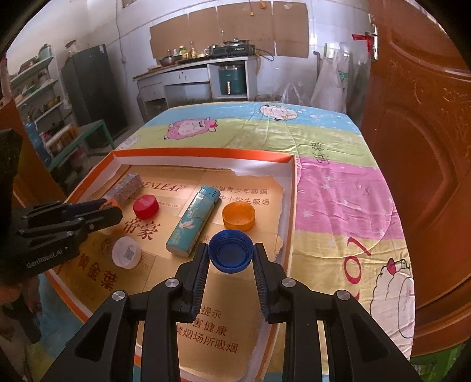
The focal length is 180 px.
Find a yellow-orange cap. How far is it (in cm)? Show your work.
Position in the image: (238, 216)
Edges: (221, 212), (255, 218)
Size in the image = sqrt((255 - 221)^2 + (218 - 212)^2) = 35 px
Actual size: about 3.1 cm
Distance = focal length * actual size / size in the image = 180 * 3.1 / 35 = 15.9 cm
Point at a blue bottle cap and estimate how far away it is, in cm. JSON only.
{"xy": [231, 251], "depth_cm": 11.9}
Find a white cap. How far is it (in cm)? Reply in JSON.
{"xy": [127, 256], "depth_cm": 14.4}
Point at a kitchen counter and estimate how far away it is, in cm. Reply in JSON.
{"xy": [191, 73], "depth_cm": 126.8}
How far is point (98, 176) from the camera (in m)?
0.244
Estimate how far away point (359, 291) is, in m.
0.114
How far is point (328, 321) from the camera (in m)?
0.060
